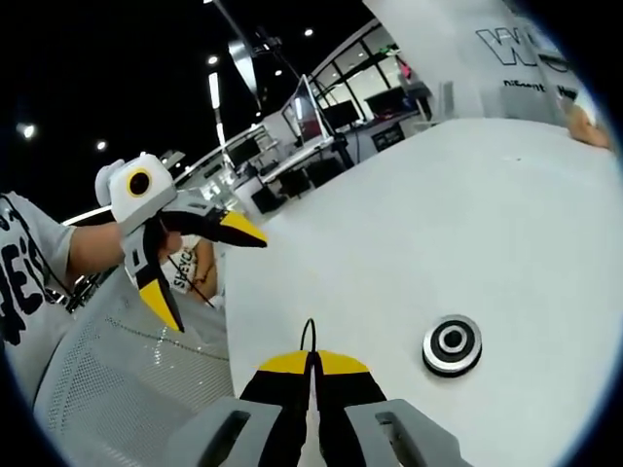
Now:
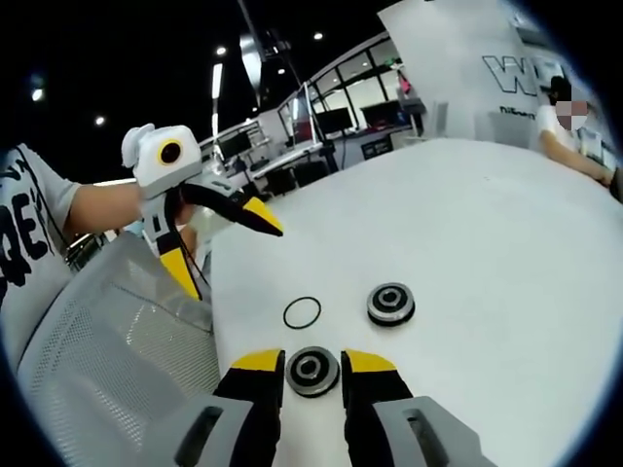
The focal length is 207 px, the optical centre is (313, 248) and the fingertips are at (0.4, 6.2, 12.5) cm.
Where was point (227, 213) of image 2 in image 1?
[207, 233]
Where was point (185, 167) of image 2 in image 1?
[158, 195]
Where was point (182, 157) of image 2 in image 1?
[152, 185]
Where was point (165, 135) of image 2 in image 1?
[130, 167]
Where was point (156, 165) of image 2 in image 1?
[128, 199]
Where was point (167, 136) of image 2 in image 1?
[133, 167]
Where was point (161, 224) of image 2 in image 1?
[139, 257]
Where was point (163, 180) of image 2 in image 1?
[138, 212]
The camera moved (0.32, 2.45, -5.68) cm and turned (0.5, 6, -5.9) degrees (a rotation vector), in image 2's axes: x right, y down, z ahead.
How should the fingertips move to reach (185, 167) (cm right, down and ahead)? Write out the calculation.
Match in image 1: (158, 195)
Lens distortion: large, but it mostly cancels out here
Without the rotation = (158, 195) rotated by (-0.5, -6, 5.9) degrees = (129, 174)
Parallax in x = 129 - 185 = -56 px
Pixels from centre = 129 - 313 = -184 px
Depth = (focal length · move right - pixels from centre · move ahead) / parallax = (207 · 0.32 - (-184) · (-5.68)) / (-56) = (66.24 - 1045.12) / (-56) = -978.88 / (-56) = 17.5 cm
Right of the camera ≈ -13.4 cm
Down from the camera ≈ -8.5 cm
Offset = (right, down, depth) - fingertips = (-13.4, -8.5, 17.5) - (0.4, 6.2, 12.5) = (-13.8, -14.7, 5.0) cm
Between the fingers? no
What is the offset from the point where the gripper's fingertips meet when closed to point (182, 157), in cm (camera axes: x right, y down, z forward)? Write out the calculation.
Match in image 1: (152, 185)
Lens distortion: too large to triangulate
Estimated depth ≈ 16.5 cm
Right of the camera ≈ -13.3 cm
Down from the camera ≈ -9.3 cm
Offset = (right, down, depth) - fingertips = (-13.3, -9.3, 16.5) - (0.4, 6.2, 12.5) = (-13.7, -15.5, 4.0) cm
Between the fingers? no
